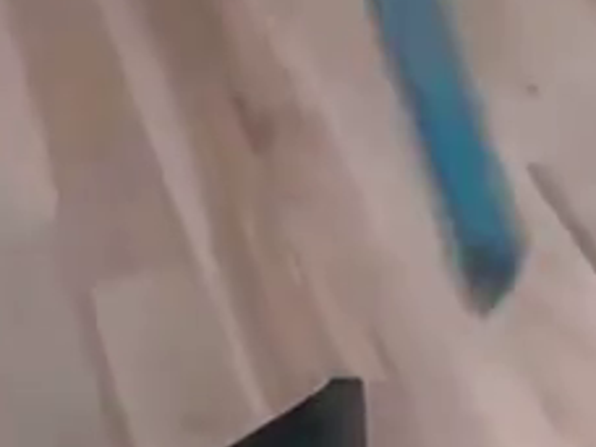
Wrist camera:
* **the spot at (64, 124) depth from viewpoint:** 43.0 centimetres.
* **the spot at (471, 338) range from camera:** 36.3 centimetres.
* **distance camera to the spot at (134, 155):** 42.0 centimetres.
